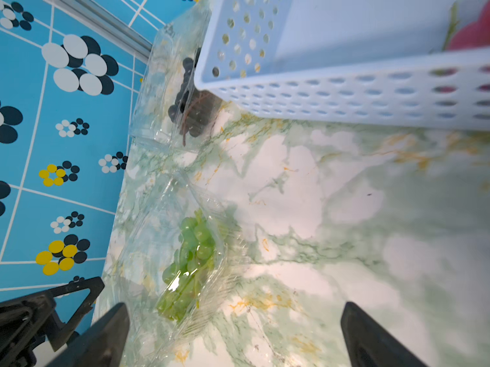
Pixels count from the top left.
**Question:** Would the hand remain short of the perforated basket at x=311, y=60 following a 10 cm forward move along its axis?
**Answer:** Yes.

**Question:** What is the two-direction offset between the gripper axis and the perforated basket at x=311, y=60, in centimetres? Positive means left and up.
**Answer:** -7.9, 10.0

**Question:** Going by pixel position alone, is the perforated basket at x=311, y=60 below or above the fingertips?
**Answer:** Above.

